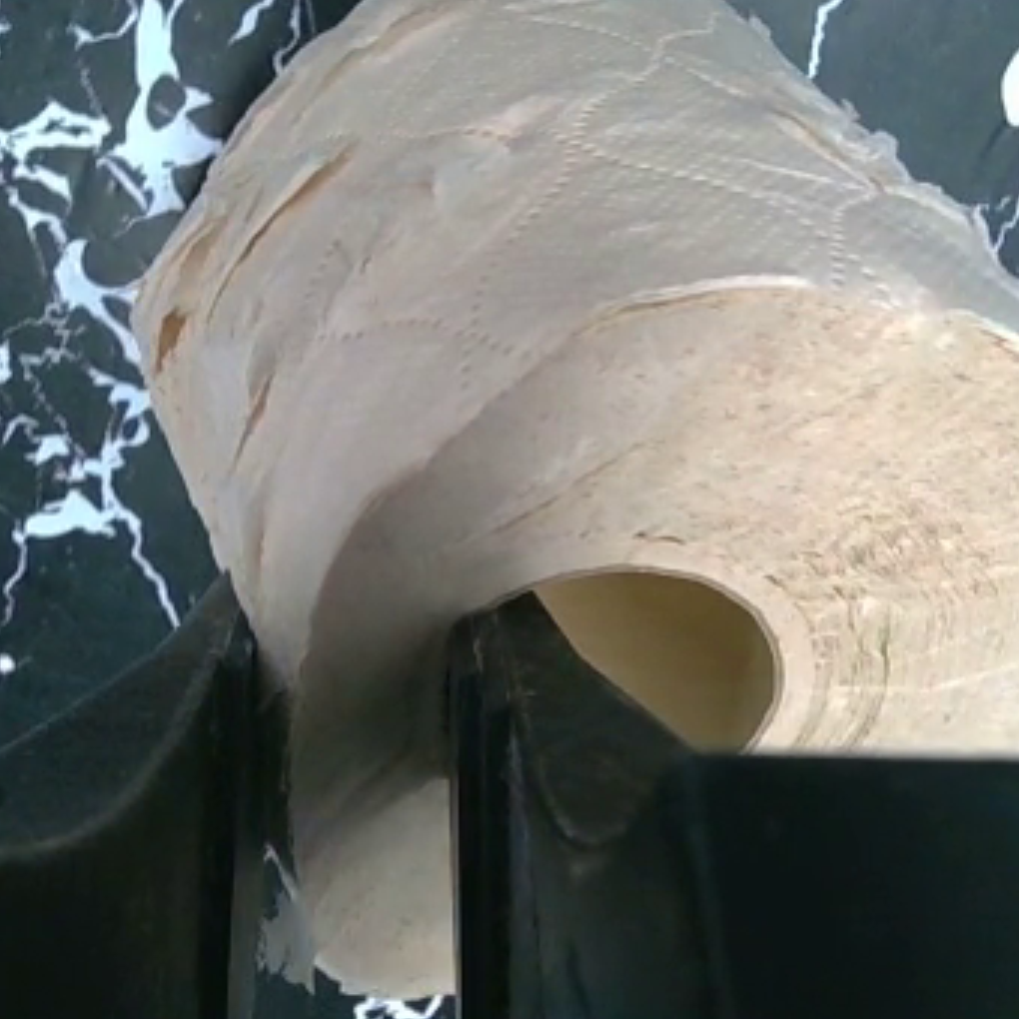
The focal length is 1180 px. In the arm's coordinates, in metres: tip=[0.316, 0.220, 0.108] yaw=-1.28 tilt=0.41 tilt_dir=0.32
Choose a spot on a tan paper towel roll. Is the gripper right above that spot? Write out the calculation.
Tan paper towel roll: pixel (540, 298)
Spot straight below the gripper: (375, 578)
Gap right in the image: about 0.017 m
Gap up in the image: about 0.048 m
Image right, in the arm's axes = (cos(yaw), sin(yaw)) = (cos(-1.28), sin(-1.28)) = (0.287, -0.958)
Image up, in the arm's axes = (-sin(yaw), cos(yaw)) = (0.958, 0.287)
Move = gap right * image right + gap up * image up = 0.017 * (0.287, -0.958) + 0.048 * (0.958, 0.287) = (0.051, -0.003) m
New position = tip + move = (0.316, 0.220) + (0.051, -0.003) = (0.367, 0.217) m
Length of the move = sqrt(0.051^2 + (-0.003)^2) = 0.051 m
Lined up (within 0.02 m)? 0.051 >= 0.02, so no
